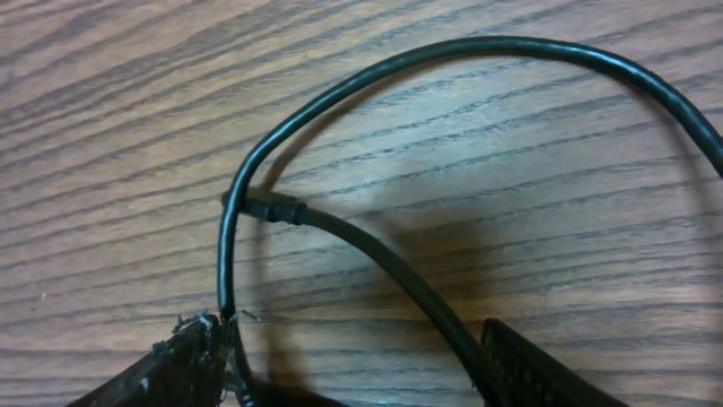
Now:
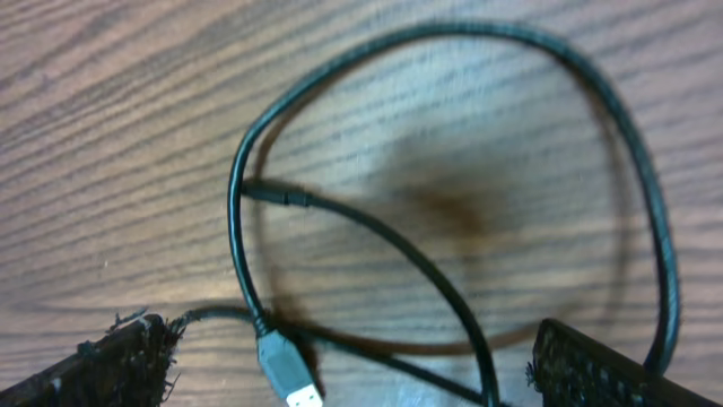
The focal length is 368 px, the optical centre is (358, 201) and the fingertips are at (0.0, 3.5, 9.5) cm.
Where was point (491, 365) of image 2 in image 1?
out of view
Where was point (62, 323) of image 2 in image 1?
out of view
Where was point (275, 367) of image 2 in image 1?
out of view
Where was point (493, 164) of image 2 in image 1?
[515, 209]
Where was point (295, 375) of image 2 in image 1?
out of view
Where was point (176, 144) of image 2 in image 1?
[148, 160]
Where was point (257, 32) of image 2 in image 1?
[254, 43]
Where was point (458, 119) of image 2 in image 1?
[478, 154]
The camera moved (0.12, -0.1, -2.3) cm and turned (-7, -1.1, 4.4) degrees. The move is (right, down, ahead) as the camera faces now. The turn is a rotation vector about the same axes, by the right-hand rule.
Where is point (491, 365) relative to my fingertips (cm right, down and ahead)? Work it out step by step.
Same point in image 1: out of view, so can't triangulate
Estimated depth ≈ 13.7 cm
Right of the camera = (x - centre x) × depth / focal length = (491 - 358) × 13.7 / 368 = 5.0 cm
Down from the camera = (y - centre y) × depth / focal length = (365 - 201) × 13.7 / 368 = 6.1 cm
From the fingertips = (right, down, depth) - fingertips = (5.0, 6.1, 13.7) - (0.0, 3.5, 9.5) = (5.0, 2.6, 4.2) cm
Between the fingers? no
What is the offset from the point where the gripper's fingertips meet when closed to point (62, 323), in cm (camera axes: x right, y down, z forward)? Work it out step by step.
Same point in image 1: out of view, so can't triangulate
Estimated depth ≈ 17.6 cm
Right of the camera ≈ -14.3 cm
Down from the camera ≈ 5.9 cm
From the fingertips = (right, down, depth) - fingertips = (-14.3, 5.9, 17.6) - (0.0, 3.5, 9.5) = (-14.3, 2.4, 8.1) cm
Between the fingers? no
